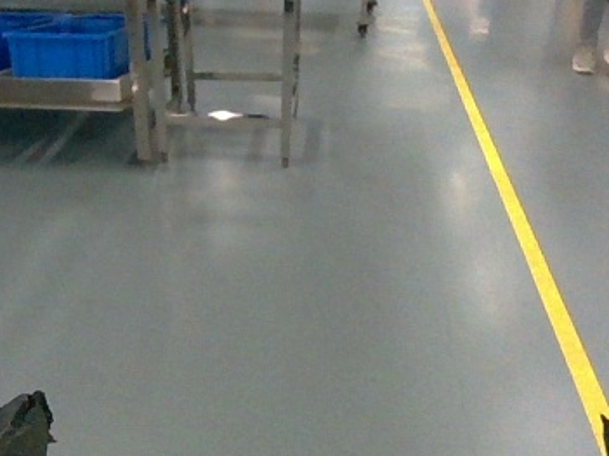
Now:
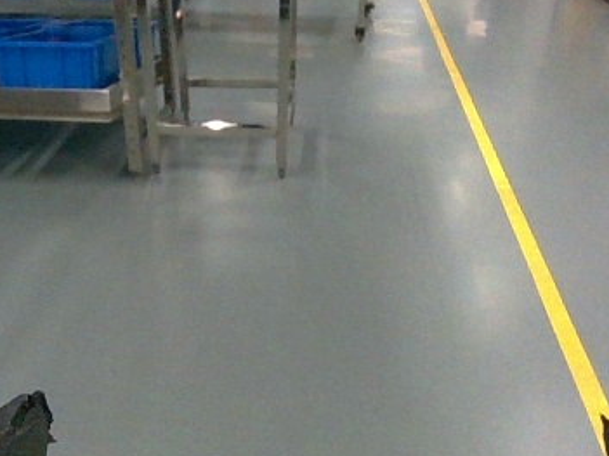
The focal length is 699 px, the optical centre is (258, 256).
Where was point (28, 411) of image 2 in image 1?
on the gripper
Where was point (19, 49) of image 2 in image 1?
[33, 40]
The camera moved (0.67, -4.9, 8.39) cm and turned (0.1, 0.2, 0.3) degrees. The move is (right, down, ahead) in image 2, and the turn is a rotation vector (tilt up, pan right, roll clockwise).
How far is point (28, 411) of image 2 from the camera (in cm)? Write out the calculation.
Match in image 1: it moves with the camera, so can't triangulate
Depth ≈ 9.2 cm
